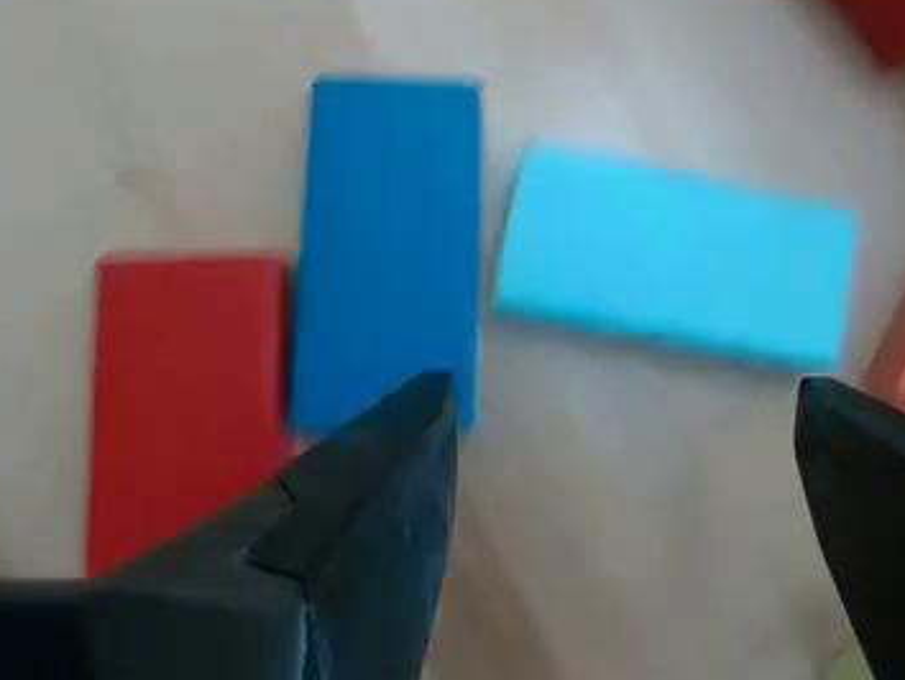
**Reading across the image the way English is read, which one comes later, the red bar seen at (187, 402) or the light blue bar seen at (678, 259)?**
the light blue bar

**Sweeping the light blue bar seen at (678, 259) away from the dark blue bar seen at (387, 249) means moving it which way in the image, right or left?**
right

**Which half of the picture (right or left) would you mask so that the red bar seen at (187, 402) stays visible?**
right

